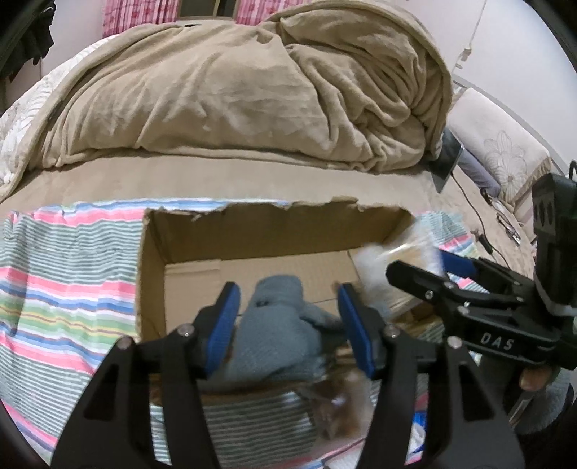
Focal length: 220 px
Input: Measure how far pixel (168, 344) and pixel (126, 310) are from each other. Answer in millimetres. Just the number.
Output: 129
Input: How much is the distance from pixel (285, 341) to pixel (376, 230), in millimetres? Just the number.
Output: 171
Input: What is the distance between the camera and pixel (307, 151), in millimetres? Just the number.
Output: 381
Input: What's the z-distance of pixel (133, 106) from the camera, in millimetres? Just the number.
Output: 238
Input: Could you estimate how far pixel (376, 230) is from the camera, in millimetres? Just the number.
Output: 231
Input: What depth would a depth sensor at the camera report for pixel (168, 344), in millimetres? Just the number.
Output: 63
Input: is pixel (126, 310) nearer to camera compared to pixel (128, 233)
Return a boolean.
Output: true
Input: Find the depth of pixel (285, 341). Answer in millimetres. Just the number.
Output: 106
